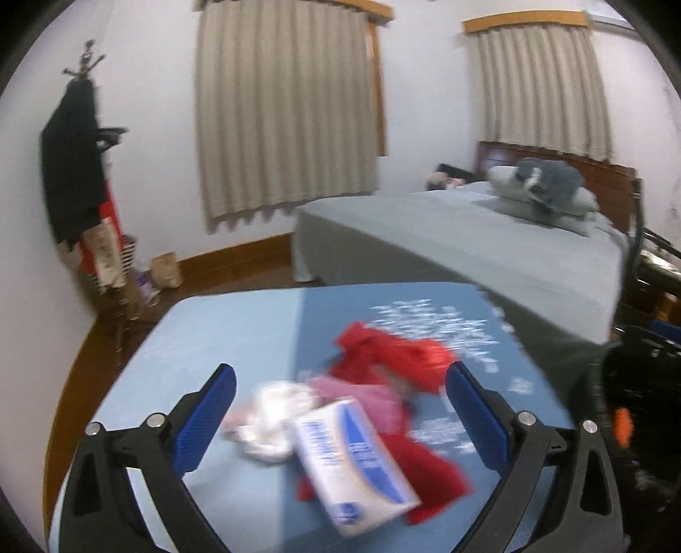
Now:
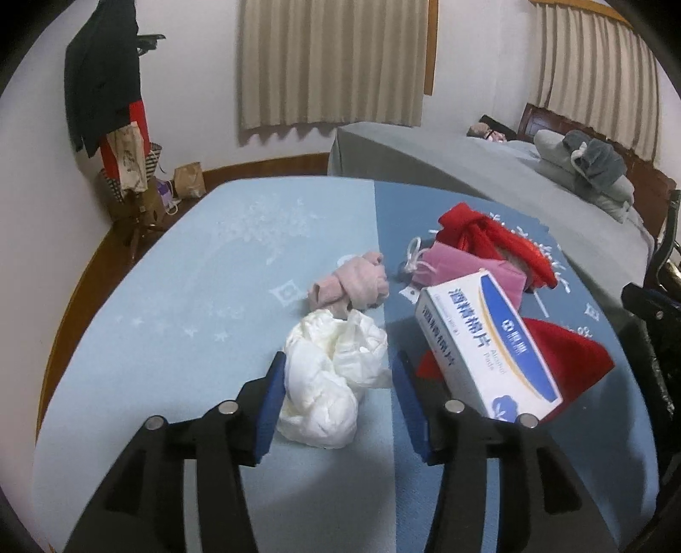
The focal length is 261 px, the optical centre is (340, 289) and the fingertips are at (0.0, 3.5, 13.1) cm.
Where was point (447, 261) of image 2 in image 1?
[327, 388]
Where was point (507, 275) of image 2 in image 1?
[374, 400]
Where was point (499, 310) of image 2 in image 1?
[354, 436]
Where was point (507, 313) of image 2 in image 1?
[362, 437]
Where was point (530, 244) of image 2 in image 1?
[430, 344]
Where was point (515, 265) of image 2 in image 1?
[391, 385]
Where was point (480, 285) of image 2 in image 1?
[340, 415]
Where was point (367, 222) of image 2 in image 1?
[286, 342]
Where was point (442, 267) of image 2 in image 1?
[322, 394]
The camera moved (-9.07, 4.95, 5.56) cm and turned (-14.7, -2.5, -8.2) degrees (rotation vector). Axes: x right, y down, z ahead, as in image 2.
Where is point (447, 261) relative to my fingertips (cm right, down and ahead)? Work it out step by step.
In image 1: (327, 388)
Lens distortion: small
With the camera's turn undone = (327, 388) rotated by (14.7, 2.5, 8.2) degrees = (330, 315)
Shift in x = 330 - 447 = -117 px
Pixels from centre = 330 - 340 = -10 px
Depth = (focal length * move right - pixels from centre * move ahead) / shift = (261 * (-9.07) - (-10) * 5.56) / (-117) = (-2367.27 - (-55.6)) / (-117) = -2311.67 / (-117) = 19.8 cm
Right of the camera ~ 8.7 cm
Down from the camera ~ -2.3 cm
From the fingertips = (right, down, depth) - fingertips = (8.7, -2.3, 19.8) - (0.0, 3.5, 13.1) = (8.7, -5.8, 6.7) cm
Between the fingers? no
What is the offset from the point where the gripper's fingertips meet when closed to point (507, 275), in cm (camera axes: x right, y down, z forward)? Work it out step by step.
In image 1: (374, 400)
Lens distortion: too large to triangulate
Depth ~ 16.1 cm
Right of the camera ~ 12.1 cm
Down from the camera ~ -1.0 cm
From the fingertips = (right, down, depth) - fingertips = (12.1, -1.0, 16.1) - (0.0, 3.5, 13.1) = (12.1, -4.5, 3.0) cm
Between the fingers? no
